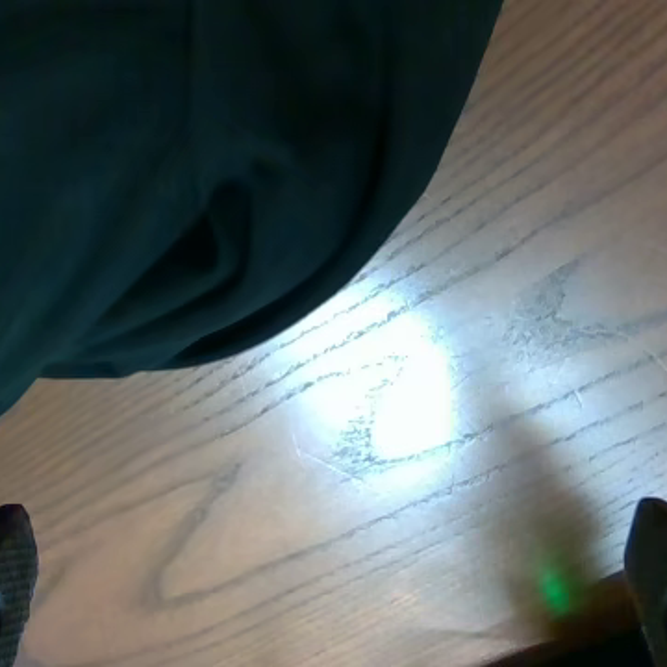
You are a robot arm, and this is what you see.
Lateral shift needed to align the end effector with the dark fabric seen at (78, 186), in cm?
left by 8.3
How much higher or lower than the tool line is the dark fabric seen at (78, 186), as seen by the wrist camera, in cm?
up by 3.2
How much more must the gripper move forward for its fingers to be level with the dark fabric seen at (78, 186), in cm?
12.8
